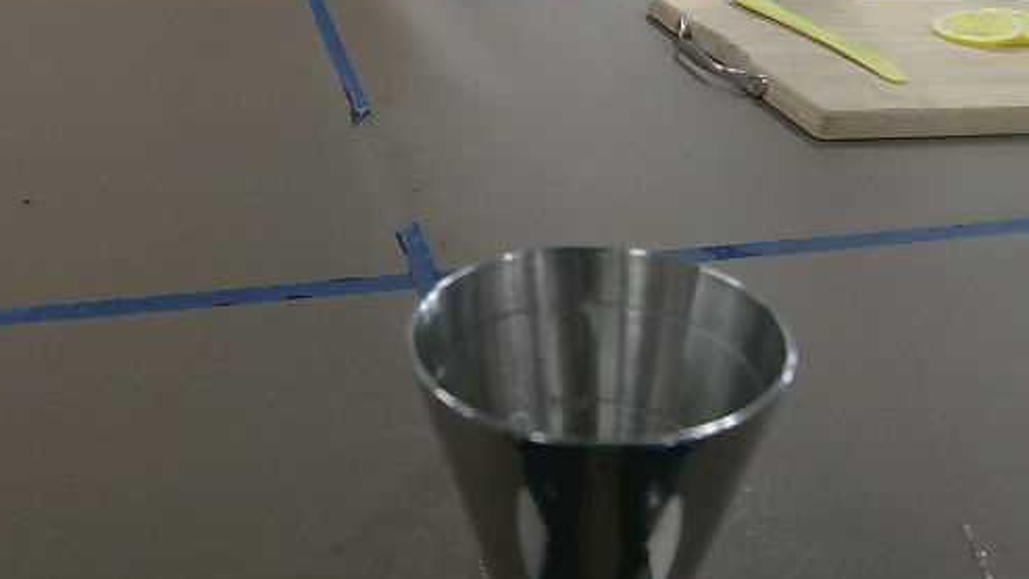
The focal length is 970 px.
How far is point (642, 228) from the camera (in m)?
0.407
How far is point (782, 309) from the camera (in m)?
0.356
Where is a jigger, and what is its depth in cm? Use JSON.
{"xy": [603, 386], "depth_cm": 21.1}
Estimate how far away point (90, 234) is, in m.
0.367
